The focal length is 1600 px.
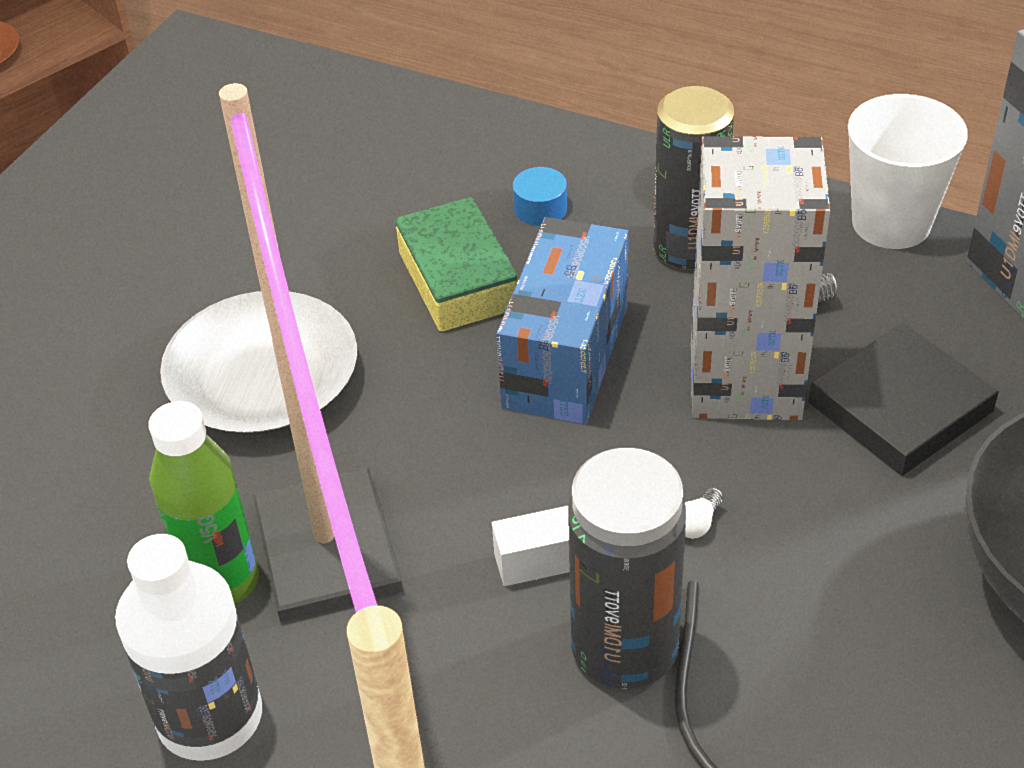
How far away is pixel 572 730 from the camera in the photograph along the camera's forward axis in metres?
0.925

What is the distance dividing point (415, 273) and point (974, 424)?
1.343ft

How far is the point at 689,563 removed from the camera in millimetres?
1003

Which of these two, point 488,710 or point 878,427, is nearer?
point 488,710

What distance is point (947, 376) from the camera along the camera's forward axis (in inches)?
42.28

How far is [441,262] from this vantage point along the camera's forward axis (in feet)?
3.783

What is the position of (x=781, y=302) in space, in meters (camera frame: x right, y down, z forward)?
(0.169, -0.051, 1.002)

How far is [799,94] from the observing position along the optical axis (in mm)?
2801

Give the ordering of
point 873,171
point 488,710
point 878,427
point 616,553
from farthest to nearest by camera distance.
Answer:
point 873,171
point 878,427
point 488,710
point 616,553

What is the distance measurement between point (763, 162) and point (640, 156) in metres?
0.312

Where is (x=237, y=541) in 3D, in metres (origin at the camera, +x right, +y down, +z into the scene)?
(-0.166, 0.095, 0.964)

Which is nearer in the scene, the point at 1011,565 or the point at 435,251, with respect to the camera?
the point at 1011,565

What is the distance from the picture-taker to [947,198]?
2595 mm

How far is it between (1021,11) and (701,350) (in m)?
2.178

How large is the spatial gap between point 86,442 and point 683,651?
43.6 cm

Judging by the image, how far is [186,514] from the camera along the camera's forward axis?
927 mm

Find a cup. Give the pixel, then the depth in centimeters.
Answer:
(896, 188), 114.2 centimeters

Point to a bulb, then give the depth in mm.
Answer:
[701, 513], 1002 mm

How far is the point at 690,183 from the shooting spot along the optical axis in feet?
3.684
